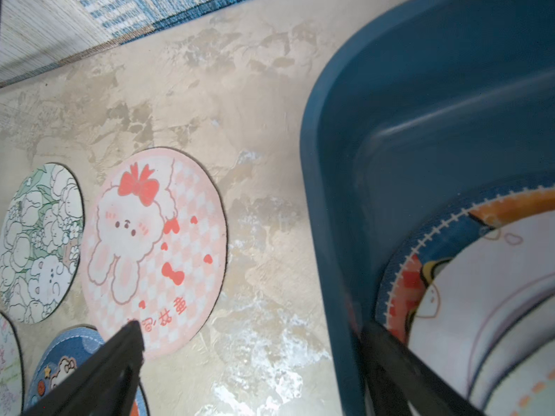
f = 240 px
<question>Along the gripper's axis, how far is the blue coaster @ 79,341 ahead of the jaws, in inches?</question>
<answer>3.6 in</answer>
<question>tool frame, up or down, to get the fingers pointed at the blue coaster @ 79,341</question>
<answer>down</answer>
